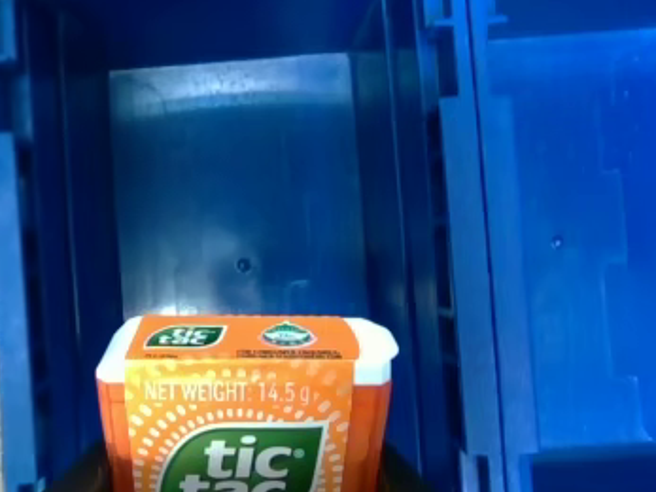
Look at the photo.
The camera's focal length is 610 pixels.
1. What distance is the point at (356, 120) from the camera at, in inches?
Its depth is about 7.8 in.
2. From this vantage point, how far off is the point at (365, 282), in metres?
I'd estimate 0.198 m.
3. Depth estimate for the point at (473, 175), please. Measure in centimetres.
About 12.4 cm.
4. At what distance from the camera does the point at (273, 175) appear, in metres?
0.196 m or so.
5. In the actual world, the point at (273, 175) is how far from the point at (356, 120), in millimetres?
About 32 mm, straight-line.
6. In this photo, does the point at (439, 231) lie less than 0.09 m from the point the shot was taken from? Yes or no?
no
